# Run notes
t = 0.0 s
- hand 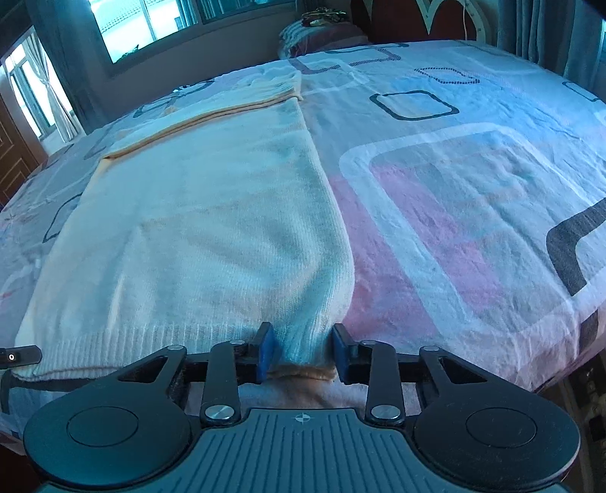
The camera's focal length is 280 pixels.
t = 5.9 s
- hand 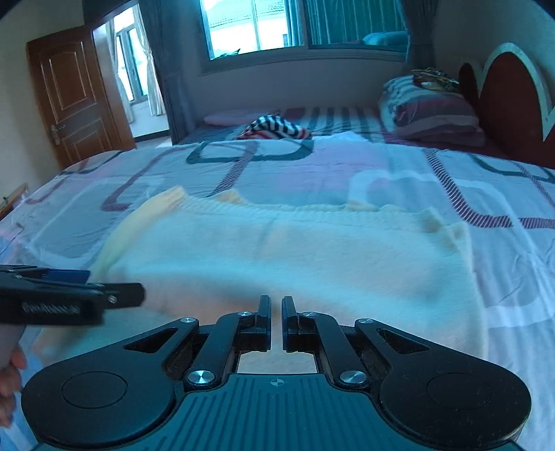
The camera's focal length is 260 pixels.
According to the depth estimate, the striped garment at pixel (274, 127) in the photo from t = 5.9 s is 35 inches from the camera.
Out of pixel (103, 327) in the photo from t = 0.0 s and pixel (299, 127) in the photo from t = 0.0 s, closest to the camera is pixel (103, 327) in the photo from t = 0.0 s.
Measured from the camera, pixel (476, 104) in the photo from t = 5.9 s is 42 inches away.
